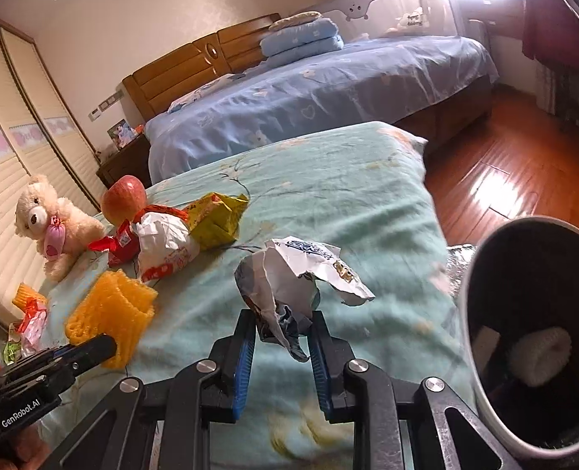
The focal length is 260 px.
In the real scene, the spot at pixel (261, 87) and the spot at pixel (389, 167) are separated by 50 centimeters, point to point.
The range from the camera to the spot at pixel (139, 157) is 184 centimeters.
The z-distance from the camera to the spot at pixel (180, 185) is 42 centimeters.
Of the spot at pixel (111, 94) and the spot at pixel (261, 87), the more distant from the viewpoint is the spot at pixel (111, 94).
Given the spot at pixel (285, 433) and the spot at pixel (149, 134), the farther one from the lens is the spot at pixel (149, 134).
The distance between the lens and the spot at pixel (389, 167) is 24 centimeters.
